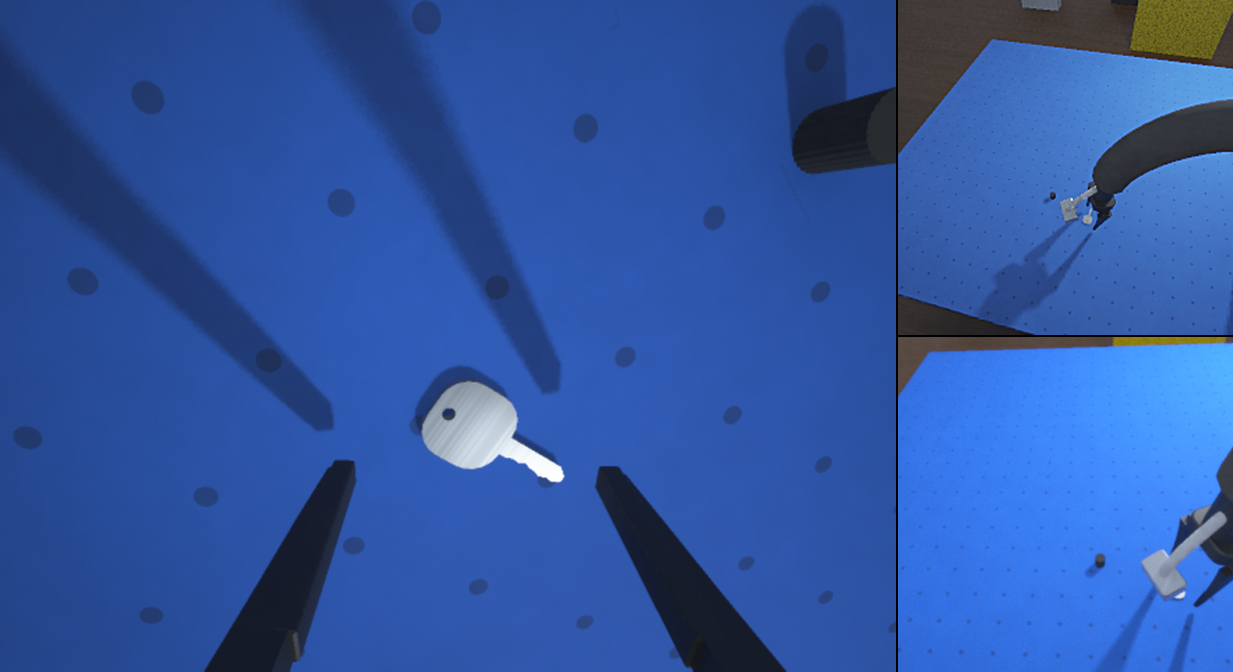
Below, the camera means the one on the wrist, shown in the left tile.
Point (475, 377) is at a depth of 114 mm.
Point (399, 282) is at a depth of 104 mm.
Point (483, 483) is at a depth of 124 mm.
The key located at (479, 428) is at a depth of 115 mm.
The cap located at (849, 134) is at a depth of 95 mm.
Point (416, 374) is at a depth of 112 mm.
